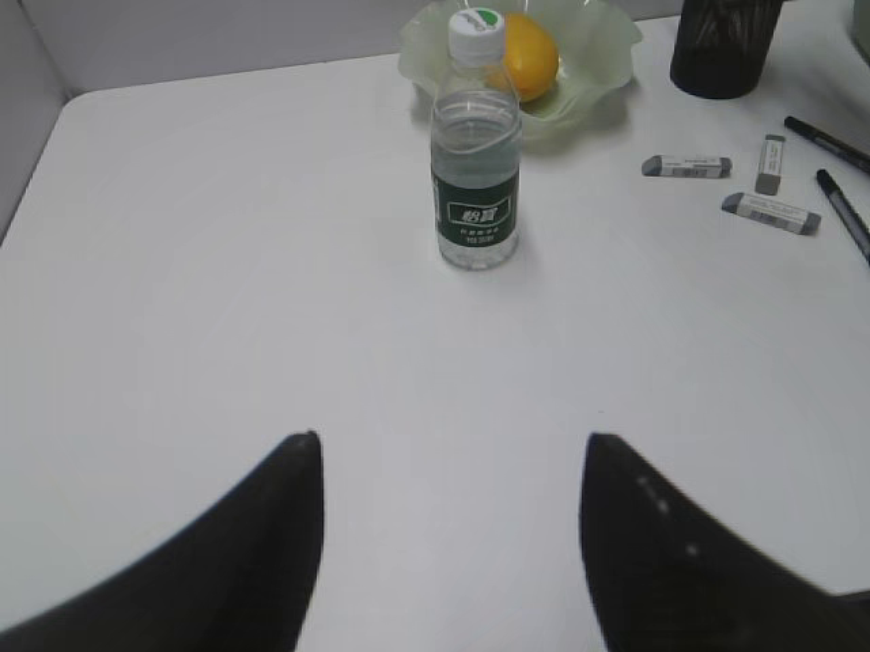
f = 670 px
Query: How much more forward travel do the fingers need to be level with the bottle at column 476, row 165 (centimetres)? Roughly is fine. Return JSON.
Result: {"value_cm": 32}
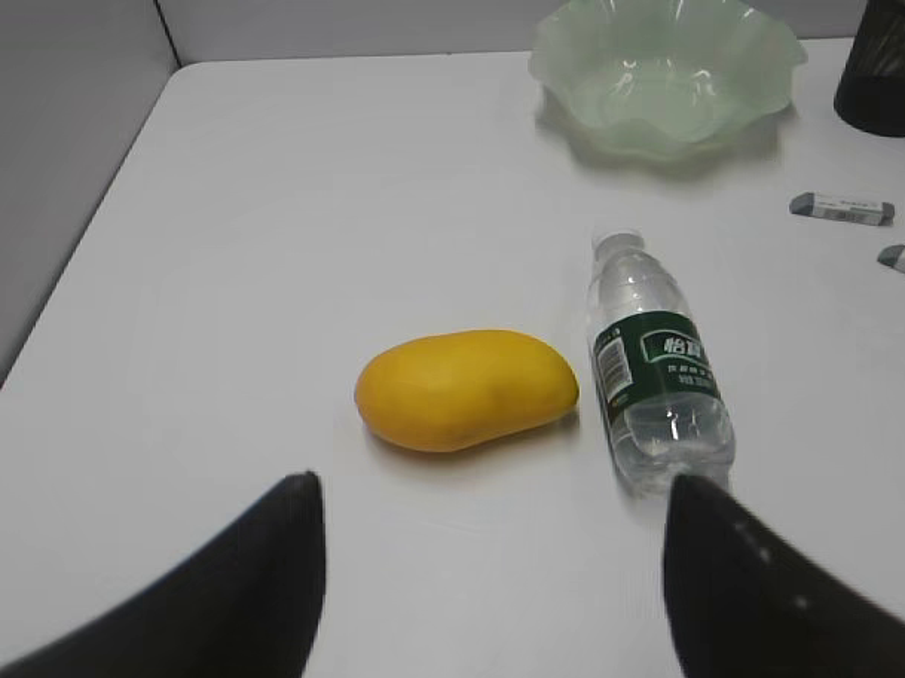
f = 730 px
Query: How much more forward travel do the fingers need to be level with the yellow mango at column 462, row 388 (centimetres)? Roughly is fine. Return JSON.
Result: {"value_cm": 24}
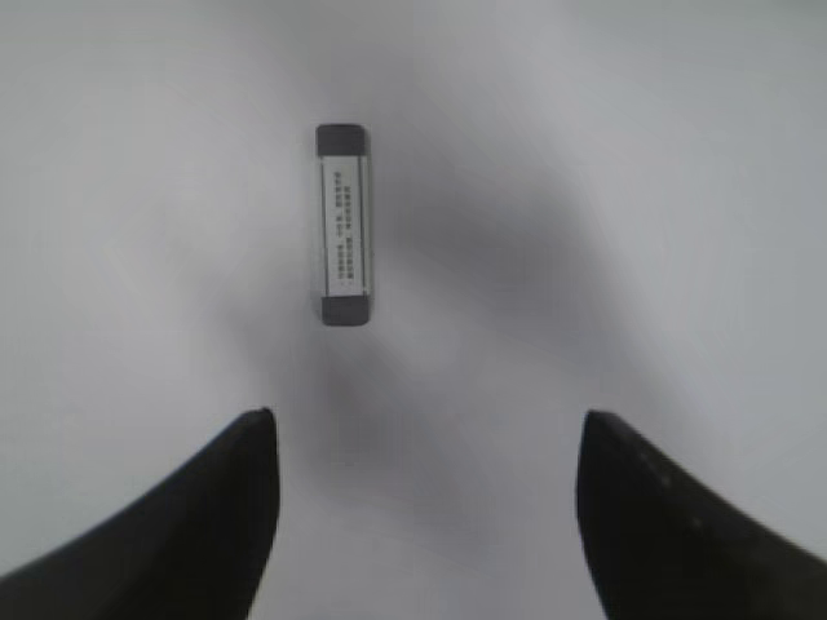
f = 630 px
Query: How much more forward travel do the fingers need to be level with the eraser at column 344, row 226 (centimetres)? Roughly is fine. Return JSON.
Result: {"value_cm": 9}
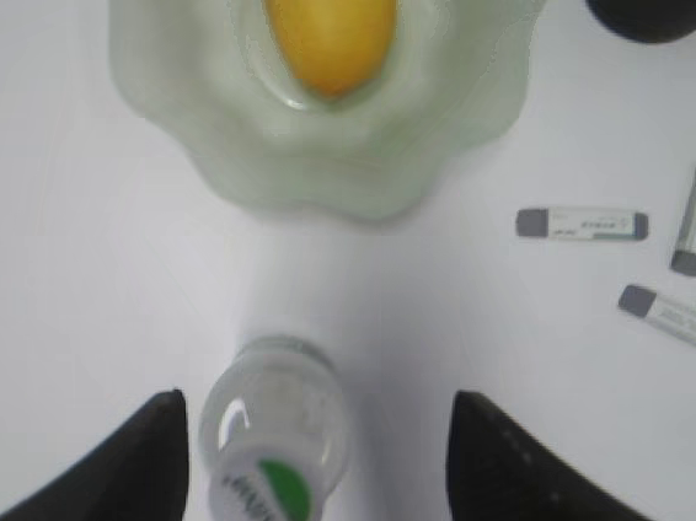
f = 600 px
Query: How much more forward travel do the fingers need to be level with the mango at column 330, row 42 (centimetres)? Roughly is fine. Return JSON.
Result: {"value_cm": 20}
